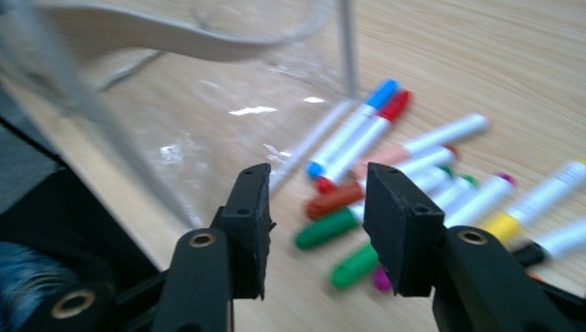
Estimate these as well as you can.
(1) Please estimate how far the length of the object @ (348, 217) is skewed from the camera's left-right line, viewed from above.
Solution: 24°
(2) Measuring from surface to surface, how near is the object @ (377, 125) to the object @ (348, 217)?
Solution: 0.023 m
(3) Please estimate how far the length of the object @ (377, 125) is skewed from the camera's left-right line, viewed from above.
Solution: 48°
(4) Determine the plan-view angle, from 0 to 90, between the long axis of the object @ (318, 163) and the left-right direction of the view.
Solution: 50°
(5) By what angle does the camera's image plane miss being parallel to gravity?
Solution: 55°
